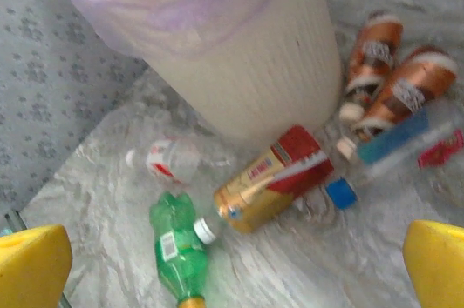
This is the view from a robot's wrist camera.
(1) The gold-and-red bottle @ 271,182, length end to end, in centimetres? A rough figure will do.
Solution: Maybe 18 cm.
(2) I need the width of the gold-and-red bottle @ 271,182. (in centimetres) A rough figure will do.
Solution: Looks like 6 cm.
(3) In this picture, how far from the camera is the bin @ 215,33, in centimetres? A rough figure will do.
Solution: That's 32 cm.
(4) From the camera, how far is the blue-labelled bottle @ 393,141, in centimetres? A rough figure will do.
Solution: Maybe 36 cm.
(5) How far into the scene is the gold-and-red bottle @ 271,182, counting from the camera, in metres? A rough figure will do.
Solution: About 0.39 m.
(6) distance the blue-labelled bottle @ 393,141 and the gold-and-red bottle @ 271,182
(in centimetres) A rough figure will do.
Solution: Around 14 cm.
